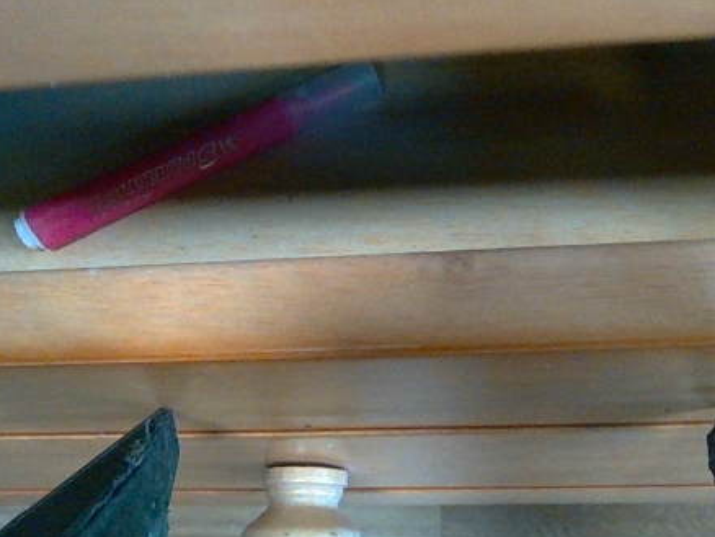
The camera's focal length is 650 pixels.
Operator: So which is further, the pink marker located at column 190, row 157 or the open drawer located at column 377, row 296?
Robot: That's the pink marker.
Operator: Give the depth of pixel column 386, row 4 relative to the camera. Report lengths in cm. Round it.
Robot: 8 centimetres.
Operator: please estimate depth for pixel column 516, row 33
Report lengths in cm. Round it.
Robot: 8 centimetres, roughly.
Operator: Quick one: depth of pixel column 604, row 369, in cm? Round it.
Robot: Depth: 9 centimetres.
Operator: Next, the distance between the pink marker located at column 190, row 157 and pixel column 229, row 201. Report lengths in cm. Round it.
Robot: roughly 2 centimetres
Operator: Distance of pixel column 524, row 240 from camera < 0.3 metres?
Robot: Yes.
